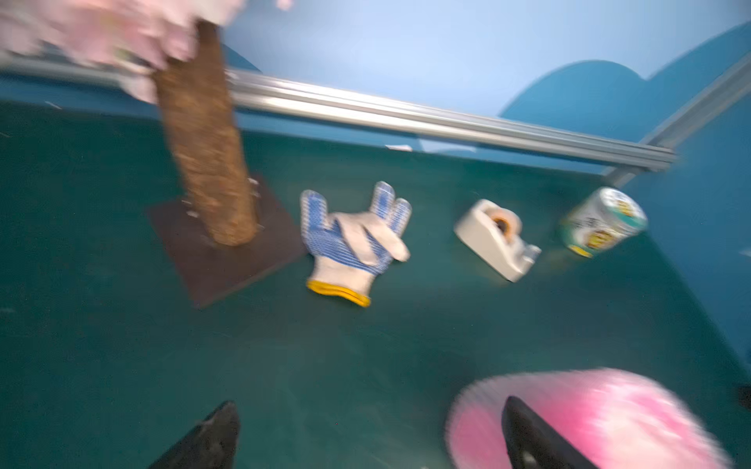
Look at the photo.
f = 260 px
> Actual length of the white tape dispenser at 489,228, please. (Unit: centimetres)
I'd put the white tape dispenser at 489,228 at 11.1 cm.
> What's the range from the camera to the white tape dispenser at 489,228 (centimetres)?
About 37.3 cm from the camera.
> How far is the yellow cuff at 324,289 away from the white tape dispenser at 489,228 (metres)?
Straight line: 0.242 m.
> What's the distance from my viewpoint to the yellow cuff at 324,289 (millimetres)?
301 mm from the camera.
